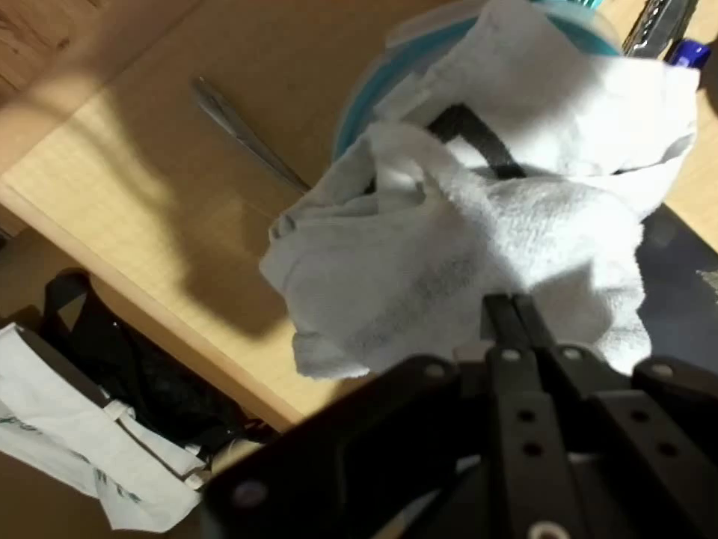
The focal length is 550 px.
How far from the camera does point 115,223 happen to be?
0.396 meters

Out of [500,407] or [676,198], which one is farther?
[676,198]

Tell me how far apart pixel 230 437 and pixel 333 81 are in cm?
79.5

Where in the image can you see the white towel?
[419, 269]

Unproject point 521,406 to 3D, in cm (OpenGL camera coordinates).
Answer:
(3.0, -2.5, -9.8)

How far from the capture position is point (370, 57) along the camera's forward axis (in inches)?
12.65

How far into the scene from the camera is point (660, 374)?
11.3cm

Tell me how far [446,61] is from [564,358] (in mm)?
158

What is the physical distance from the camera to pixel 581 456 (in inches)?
3.76

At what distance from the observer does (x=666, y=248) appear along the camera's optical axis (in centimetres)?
30.3

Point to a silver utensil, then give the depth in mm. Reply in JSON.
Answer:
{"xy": [247, 135], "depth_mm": 350}

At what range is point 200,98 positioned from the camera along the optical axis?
33.6cm

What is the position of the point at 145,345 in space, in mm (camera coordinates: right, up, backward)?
(-334, -120, -900)

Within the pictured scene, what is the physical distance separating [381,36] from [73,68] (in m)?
0.180

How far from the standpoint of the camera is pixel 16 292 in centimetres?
99.0

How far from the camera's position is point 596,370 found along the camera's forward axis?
0.118m

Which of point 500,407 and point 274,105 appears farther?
point 274,105

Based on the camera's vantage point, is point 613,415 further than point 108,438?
No
